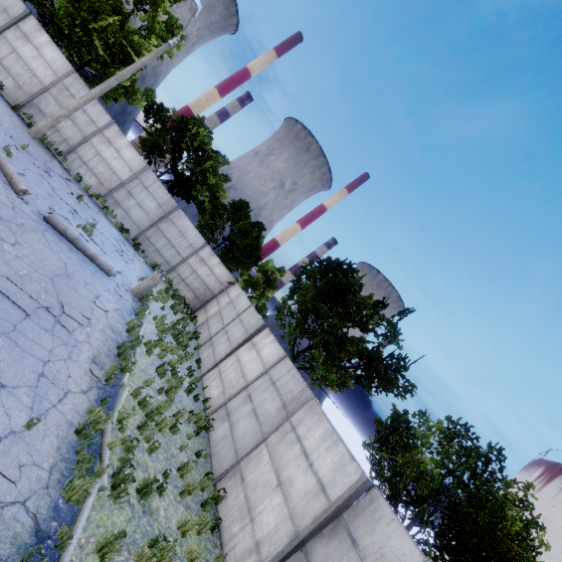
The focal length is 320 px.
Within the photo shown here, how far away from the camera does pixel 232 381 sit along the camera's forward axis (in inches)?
494

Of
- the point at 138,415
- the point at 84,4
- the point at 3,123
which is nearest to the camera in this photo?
the point at 138,415

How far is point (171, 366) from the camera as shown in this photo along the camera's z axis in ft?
38.8

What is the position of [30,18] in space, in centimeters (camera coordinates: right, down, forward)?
(-1278, -1334, 1618)

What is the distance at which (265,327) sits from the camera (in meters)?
14.5

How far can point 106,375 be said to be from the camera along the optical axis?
7685 mm

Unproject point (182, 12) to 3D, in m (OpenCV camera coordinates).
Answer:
(-23.04, -62.47, 74.64)

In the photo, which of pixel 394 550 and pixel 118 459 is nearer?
pixel 394 550

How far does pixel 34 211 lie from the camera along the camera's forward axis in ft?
34.3

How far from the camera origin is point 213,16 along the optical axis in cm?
7908

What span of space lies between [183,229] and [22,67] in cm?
1134

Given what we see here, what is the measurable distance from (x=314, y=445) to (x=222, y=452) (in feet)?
11.3

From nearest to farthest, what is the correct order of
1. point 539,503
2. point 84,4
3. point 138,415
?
point 138,415 < point 84,4 < point 539,503

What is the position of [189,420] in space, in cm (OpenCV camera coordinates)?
(-293, 446, 1007)

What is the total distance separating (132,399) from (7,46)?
780 inches

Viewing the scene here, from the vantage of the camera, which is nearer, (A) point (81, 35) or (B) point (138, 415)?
(B) point (138, 415)

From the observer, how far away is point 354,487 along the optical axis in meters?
6.40

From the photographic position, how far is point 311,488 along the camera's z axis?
6.98m

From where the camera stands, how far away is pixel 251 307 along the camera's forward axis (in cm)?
1698

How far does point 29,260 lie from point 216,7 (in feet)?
315

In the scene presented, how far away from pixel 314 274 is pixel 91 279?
935cm

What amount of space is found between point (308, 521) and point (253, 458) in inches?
102
